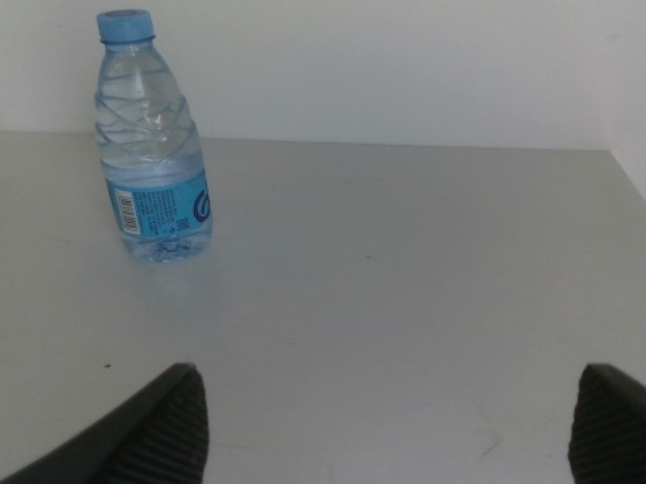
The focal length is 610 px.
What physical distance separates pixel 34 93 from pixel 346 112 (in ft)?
1.05

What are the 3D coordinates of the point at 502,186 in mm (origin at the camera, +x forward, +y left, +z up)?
(545, -163, 51)

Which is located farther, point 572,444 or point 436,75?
point 436,75

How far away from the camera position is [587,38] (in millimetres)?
556

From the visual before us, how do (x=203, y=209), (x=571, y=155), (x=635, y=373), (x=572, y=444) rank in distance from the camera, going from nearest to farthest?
(x=572, y=444), (x=635, y=373), (x=203, y=209), (x=571, y=155)

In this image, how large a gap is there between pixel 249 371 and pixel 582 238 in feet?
0.92

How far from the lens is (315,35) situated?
0.58 m

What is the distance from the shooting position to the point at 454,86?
592 millimetres

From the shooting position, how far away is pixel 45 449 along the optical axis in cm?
29.3

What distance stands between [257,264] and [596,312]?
8.98 inches

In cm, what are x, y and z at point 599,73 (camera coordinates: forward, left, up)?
(57.1, -26.3, 16.1)

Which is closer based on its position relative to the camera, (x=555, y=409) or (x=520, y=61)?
(x=555, y=409)

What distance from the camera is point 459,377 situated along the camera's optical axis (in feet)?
1.08

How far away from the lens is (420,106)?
607mm

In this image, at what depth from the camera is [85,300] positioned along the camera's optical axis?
1.311 feet

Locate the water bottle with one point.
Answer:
[152, 148]

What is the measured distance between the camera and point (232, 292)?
1.326ft

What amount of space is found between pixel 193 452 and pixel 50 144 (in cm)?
60.9
